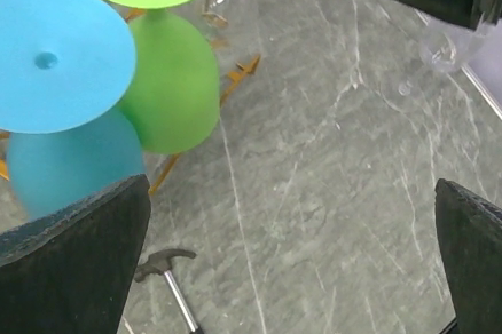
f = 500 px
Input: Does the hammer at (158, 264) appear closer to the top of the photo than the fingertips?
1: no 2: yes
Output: 1
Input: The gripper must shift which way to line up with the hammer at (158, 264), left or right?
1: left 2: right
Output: 1
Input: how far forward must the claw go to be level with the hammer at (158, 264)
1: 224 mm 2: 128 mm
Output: 2
